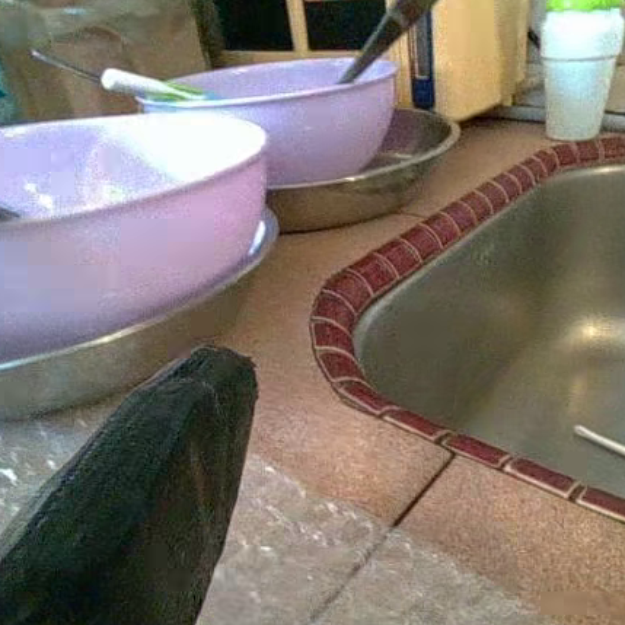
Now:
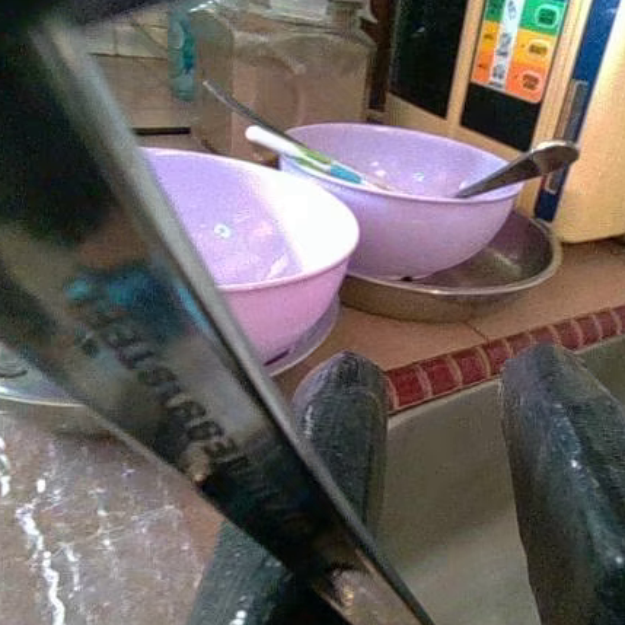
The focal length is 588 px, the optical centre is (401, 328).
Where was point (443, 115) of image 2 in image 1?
[290, 46]
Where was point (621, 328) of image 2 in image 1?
[534, 178]
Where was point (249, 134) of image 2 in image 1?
[106, 81]
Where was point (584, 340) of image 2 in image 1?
[509, 196]
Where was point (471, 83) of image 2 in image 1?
[306, 2]
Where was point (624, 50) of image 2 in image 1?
out of view
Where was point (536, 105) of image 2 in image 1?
out of view
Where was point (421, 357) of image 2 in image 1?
[375, 246]
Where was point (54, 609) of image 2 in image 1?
hidden
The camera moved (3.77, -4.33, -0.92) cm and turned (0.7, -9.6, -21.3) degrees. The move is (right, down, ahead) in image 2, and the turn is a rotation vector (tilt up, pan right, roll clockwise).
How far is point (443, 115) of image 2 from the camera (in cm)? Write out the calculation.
Same point in image 1: (290, 46)
Lens distortion: small
Corrected for the turn = (290, 46) rotated by (-0.7, 9.6, 21.3) degrees = (495, 53)
Shift in y = 53 - 115 = -62 px
Pixels from centre = 53 - 328 = -275 px
Depth = (focal length × move down - pixels from centre × move ahead) / shift = (588 × (-4.33) - (-275) × (-0.92)) / (-62) = (-2546.04 - 253) / (-62) = -2799.04 / (-62) = 45.1 cm
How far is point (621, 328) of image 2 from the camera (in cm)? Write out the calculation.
Same point in image 1: (534, 178)
Lens distortion: small
Corrected for the turn = (534, 178) rotated by (-0.7, 9.6, 21.3) degrees = (688, 257)
Shift in y = 257 - 328 = -71 px
Pixels from centre = 257 - 328 = -71 px
Depth = (focal length × move down - pixels from centre × move ahead) / shift = (588 × (-4.33) - (-71) × (-0.92)) / (-71) = (-2546.04 - 65.32) / (-71) = -2611.36 / (-71) = 36.8 cm
